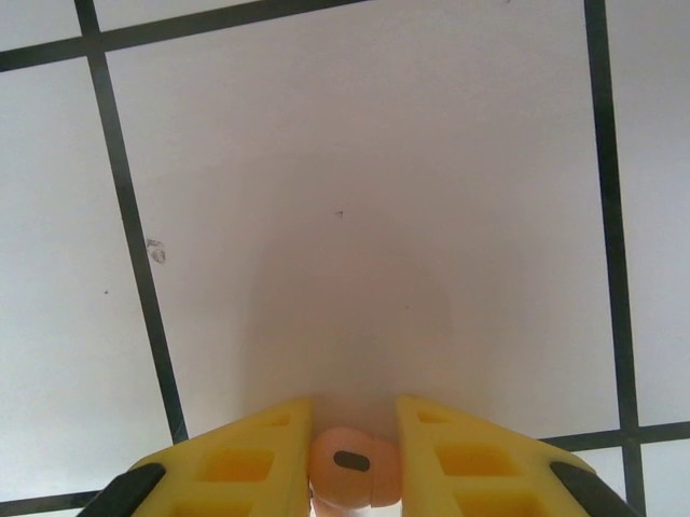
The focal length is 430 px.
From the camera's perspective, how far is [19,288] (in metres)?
0.094

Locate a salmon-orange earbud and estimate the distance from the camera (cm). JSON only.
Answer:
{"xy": [350, 475], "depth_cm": 8.5}

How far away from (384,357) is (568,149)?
0.057m

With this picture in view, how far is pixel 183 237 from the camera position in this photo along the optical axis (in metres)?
0.090

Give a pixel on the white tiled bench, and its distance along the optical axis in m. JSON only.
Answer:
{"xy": [325, 162], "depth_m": 0.087}

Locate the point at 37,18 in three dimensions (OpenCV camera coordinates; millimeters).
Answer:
(-63, -50, 86)

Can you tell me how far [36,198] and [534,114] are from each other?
0.105 m

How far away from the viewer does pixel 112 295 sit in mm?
93

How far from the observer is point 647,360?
8.9 cm

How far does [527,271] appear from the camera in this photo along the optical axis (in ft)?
0.288

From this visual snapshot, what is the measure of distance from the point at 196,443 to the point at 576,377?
0.077m

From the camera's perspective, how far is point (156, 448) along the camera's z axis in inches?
3.83

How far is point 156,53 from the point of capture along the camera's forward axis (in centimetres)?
8.6

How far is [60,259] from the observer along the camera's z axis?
92 mm

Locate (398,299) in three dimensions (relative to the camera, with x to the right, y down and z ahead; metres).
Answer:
(0.011, 0.008, 0.090)
